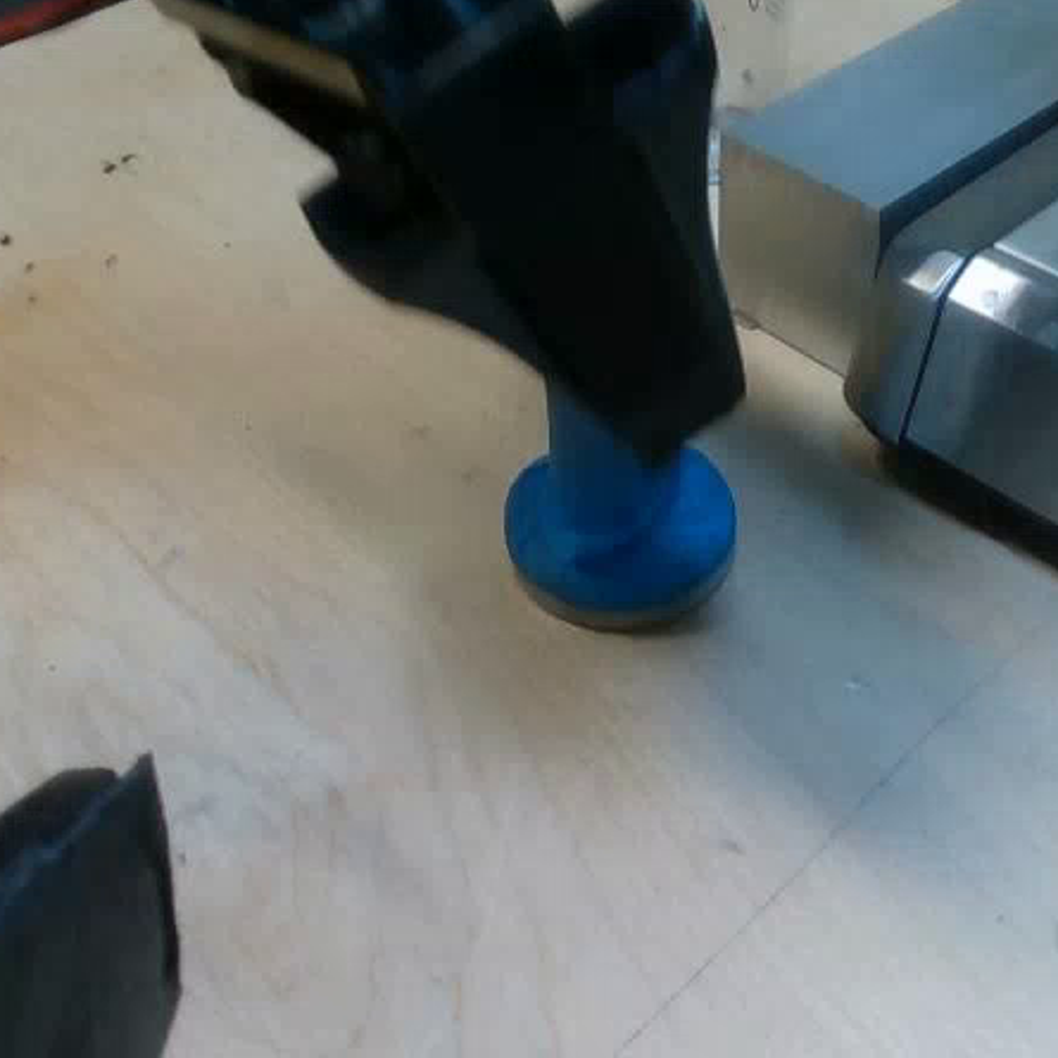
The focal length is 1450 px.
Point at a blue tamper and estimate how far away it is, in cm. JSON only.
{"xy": [621, 545], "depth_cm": 29.8}
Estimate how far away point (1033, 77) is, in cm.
36.5
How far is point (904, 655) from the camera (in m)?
0.299
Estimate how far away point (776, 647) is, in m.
0.301
